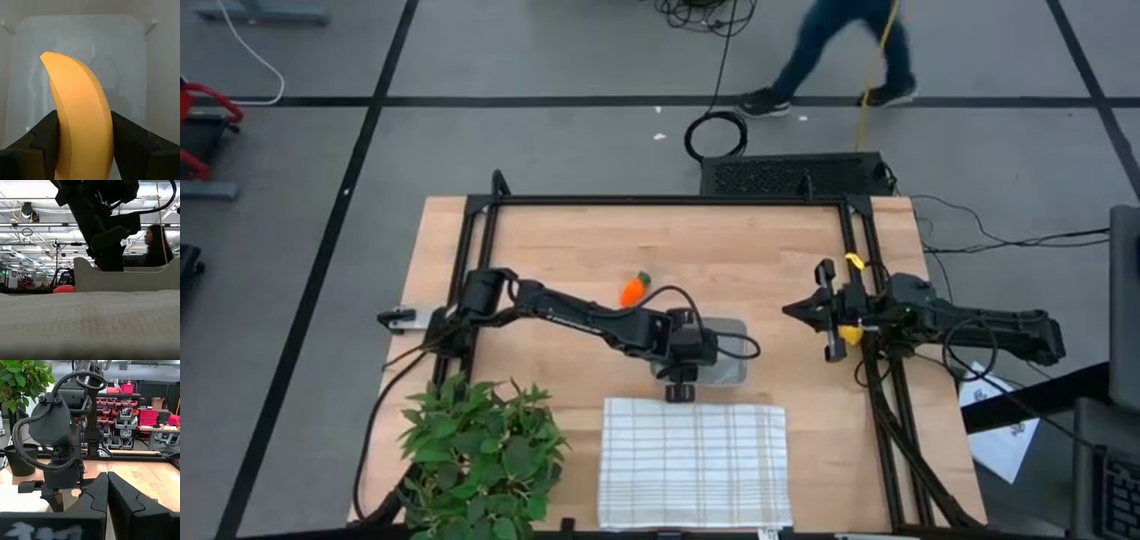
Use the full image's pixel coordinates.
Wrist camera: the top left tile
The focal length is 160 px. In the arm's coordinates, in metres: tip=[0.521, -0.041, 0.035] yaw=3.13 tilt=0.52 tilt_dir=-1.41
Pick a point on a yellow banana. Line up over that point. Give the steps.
Yellow banana: at (78, 124)
Going straight down, the gripper lands at: (86, 119)
Gap right in the picture ≈ -0.004 m
Gap up in the picture ≈ -0.002 m
Picture right, in the arm's axes = (cos(yaw), sin(yaw)) = (cos(3.13), sin(3.13)) = (-1.000, 0.012)
Picture up, in the arm's axes = (-sin(yaw), cos(yaw)) = (-0.012, -1.000)
Move = gap right * picture right + gap up * picture up = -0.004 * (-1.000, 0.012) + (-0.002) * (-0.012, -1.000) = (0.004, 0.002) m
New position = tip + move = (0.521, -0.041) + (0.004, 0.002) = (0.525, -0.039) m
Distance to move = sqrt(0.004^2 + 0.002^2) = 0.004 m
Already lined up (within 0.02 m)? 0.004 < 0.02, so yes
